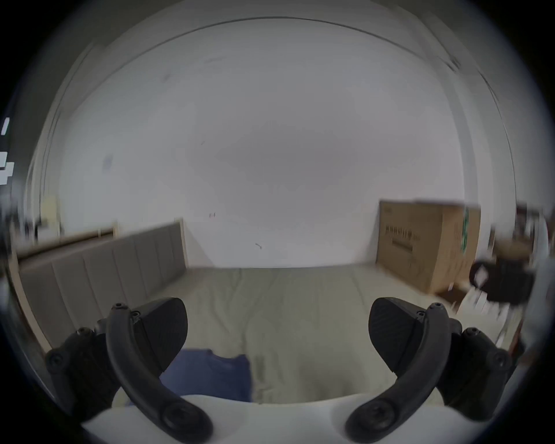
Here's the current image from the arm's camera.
Are the camera and the surface at x=162, y=166 separated by more than 70 centimetres?
Yes
What's the distance to the surface at x=362, y=151 from the camera position? Answer in cm. Say it as you would aloud.
One hundred five centimetres
distance from the surface at x=162, y=166 to the surface at x=375, y=128? Answer in cm. Say it as you would aloud.
One hundred seventy-three centimetres
what is distance of the surface at x=349, y=103 to the camera
Answer in cm. Say it as you would aloud.
Ninety-eight centimetres
In this picture, how far from the camera is the surface at x=253, y=184? Answer in cm. Say it as you would aloud.
One hundred ten centimetres
